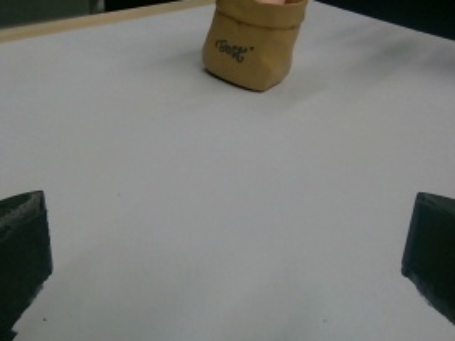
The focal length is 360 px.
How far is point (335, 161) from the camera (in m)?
0.262
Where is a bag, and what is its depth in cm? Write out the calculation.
Location: (246, 50)
Edge pixels: (239, 86), (261, 3)
Apparent size = sqrt((261 - 239)**2 + (86 - 3)**2) = 86 px
Physical size ~ 7.1 cm
Depth = focal length * physical size / apparent size = 360 * 7.1 / 86 = 29.7 cm
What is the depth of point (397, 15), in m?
0.662
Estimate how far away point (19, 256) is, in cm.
7.4
